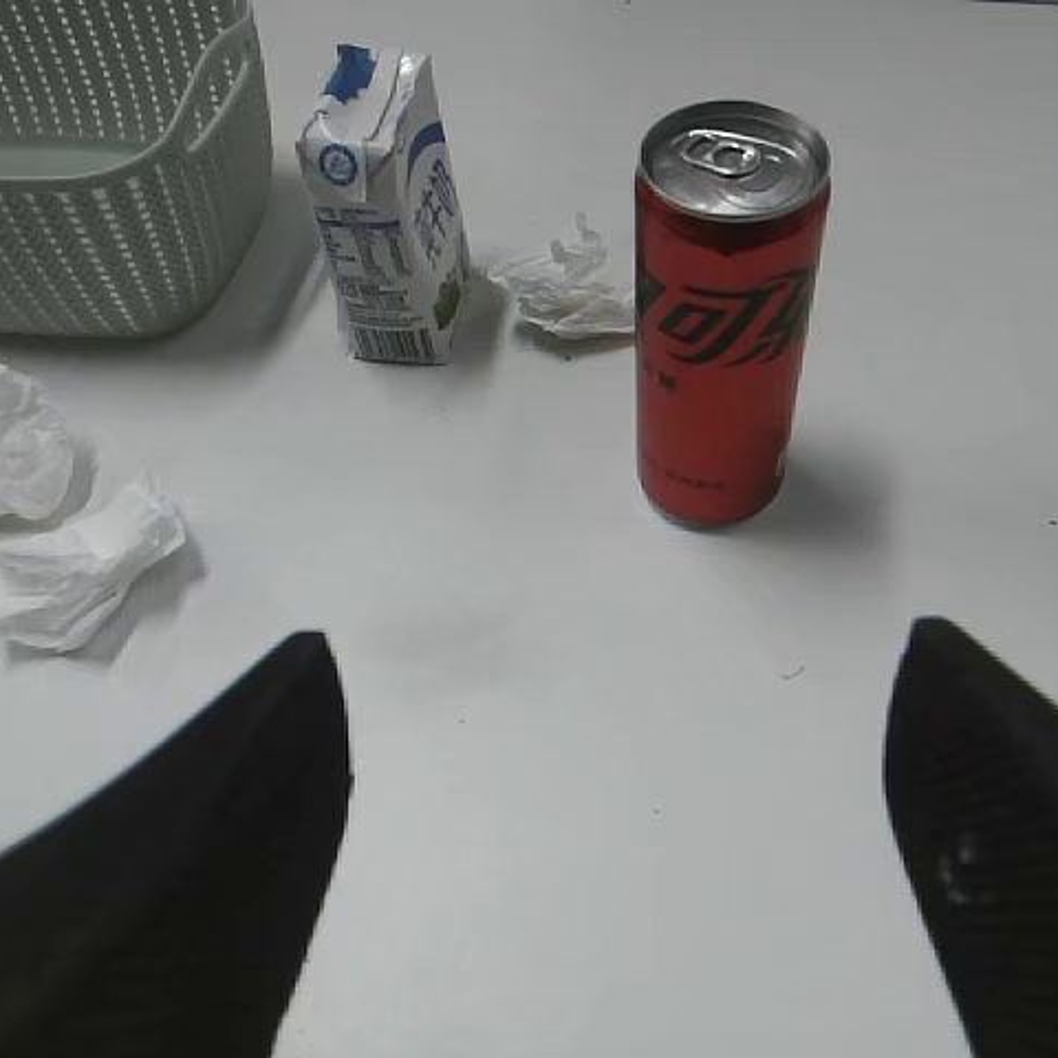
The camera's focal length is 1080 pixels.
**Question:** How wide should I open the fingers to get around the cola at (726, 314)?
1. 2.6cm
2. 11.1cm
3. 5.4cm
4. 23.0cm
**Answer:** 3.

